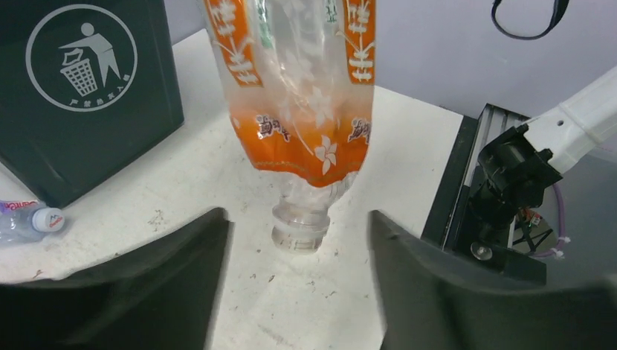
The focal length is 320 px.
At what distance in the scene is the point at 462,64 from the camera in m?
0.67

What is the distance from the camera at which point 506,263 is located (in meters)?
0.45

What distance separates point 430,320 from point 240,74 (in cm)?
12.4

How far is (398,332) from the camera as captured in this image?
0.12 meters

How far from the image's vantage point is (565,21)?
0.55 meters

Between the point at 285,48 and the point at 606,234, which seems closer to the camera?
the point at 285,48

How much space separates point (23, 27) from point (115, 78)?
0.376ft

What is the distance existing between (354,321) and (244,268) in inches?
6.16

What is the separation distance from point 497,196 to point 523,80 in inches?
12.97

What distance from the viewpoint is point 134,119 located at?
1.615ft

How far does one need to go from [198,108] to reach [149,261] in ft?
1.98

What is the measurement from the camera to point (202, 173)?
532 millimetres

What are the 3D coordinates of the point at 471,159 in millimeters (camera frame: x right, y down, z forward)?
(301, -28, 591)

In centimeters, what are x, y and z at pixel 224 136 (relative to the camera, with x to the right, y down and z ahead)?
(-15.6, -7.1, 59.5)

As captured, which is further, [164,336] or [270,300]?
[270,300]

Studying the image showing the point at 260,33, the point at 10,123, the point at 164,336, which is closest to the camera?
the point at 164,336

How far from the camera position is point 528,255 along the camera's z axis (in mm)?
465

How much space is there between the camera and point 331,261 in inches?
17.42

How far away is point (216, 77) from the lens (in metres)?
0.72

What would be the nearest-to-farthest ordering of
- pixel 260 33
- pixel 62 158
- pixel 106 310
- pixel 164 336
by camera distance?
pixel 106 310, pixel 164 336, pixel 260 33, pixel 62 158

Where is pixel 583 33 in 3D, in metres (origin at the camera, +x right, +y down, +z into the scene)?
(0.466, -0.240, 0.542)

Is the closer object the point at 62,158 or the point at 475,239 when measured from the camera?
the point at 62,158

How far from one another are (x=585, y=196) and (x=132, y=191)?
2.465 feet
